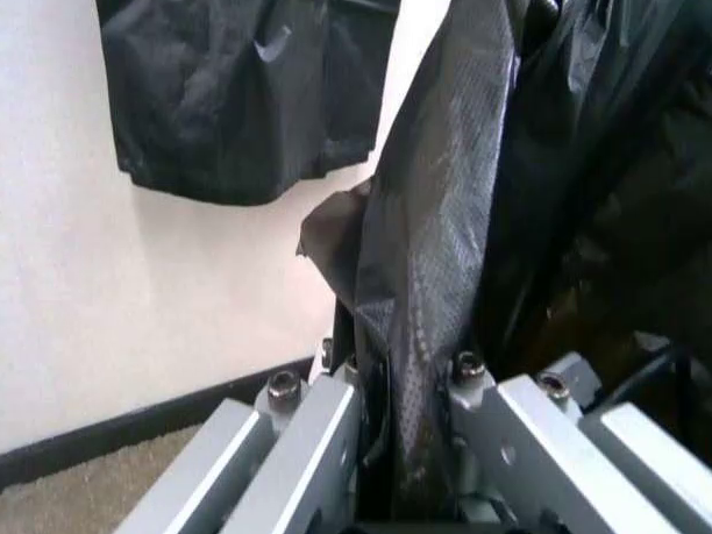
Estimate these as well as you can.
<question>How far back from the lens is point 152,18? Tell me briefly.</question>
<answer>Roughly 27.3 centimetres from the viewpoint.</answer>
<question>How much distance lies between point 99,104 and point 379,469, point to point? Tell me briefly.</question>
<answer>Looks like 36.8 centimetres.</answer>
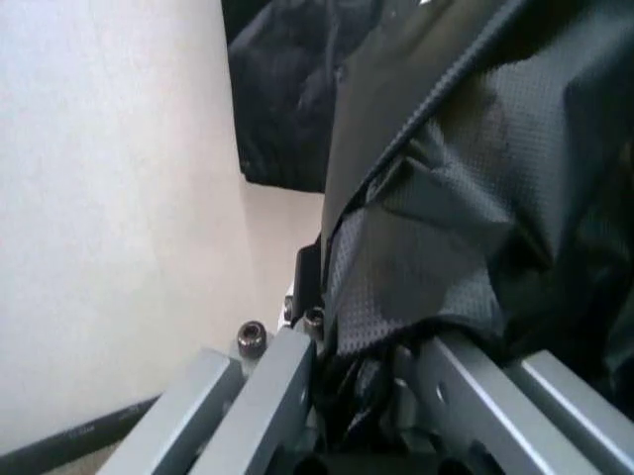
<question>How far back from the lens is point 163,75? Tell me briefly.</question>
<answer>Roughly 29.0 centimetres from the viewpoint.</answer>
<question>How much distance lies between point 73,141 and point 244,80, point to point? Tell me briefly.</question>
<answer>Looks like 16.5 centimetres.</answer>
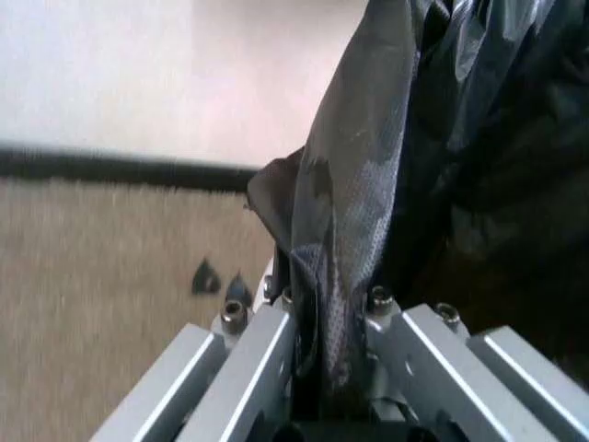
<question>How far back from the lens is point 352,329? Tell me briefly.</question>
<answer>Roughly 8.9 centimetres from the viewpoint.</answer>
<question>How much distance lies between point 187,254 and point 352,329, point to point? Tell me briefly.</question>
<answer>Looks like 44.1 centimetres.</answer>
